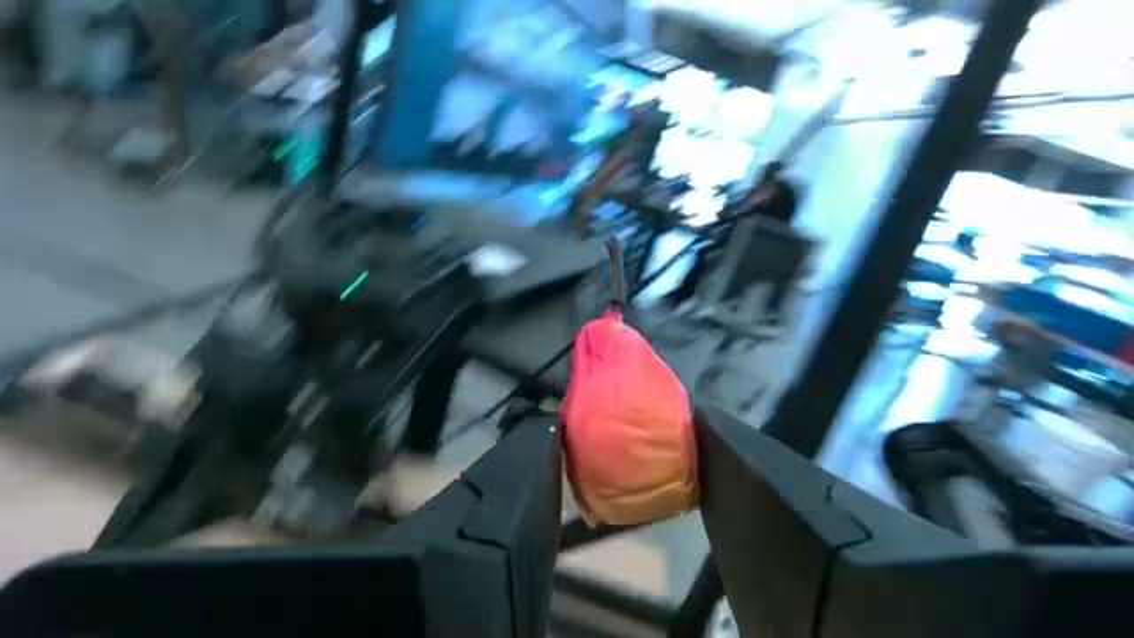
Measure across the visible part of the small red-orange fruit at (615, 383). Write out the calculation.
Physical size ≈ 2.1 cm
Edges: (566, 390), (677, 376)
Apparent size = √((677 - 566)² + (390 - 376)²) = 112 px
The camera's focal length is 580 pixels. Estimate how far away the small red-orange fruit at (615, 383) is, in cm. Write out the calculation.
Depth = focal length × physical size / apparent size = 580 × 2.1 / 112 = 10.9 cm
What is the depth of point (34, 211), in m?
3.016
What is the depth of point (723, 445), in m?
0.087
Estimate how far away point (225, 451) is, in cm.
32.6
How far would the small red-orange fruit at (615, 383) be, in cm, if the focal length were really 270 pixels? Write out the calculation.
Depth = focal length × physical size / apparent size = 270 × 2.1 / 112 = 5.1 cm
